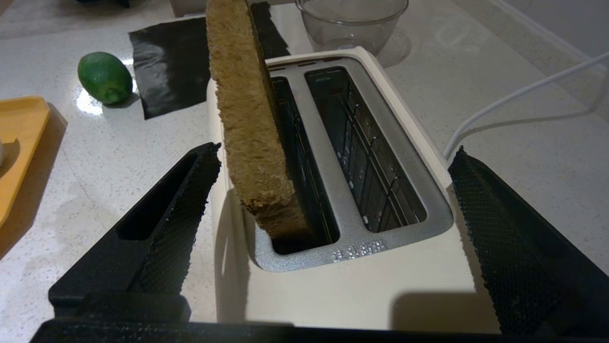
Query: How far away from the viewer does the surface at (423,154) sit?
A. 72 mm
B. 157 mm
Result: B
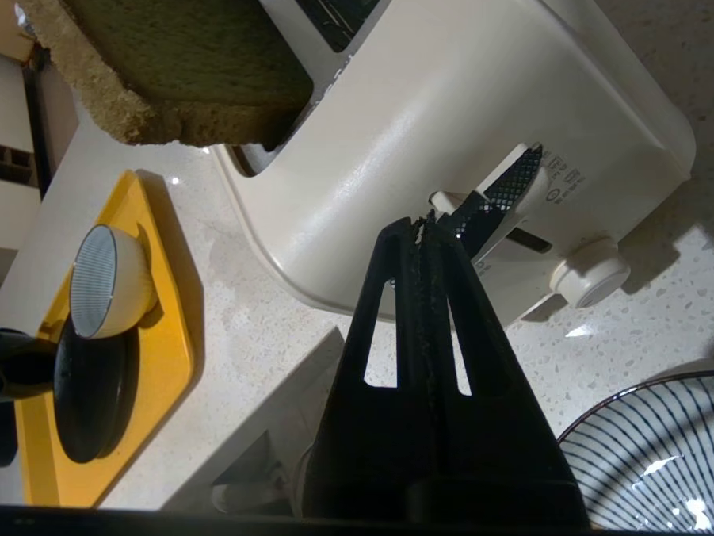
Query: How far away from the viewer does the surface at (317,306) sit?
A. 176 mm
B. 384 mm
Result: A
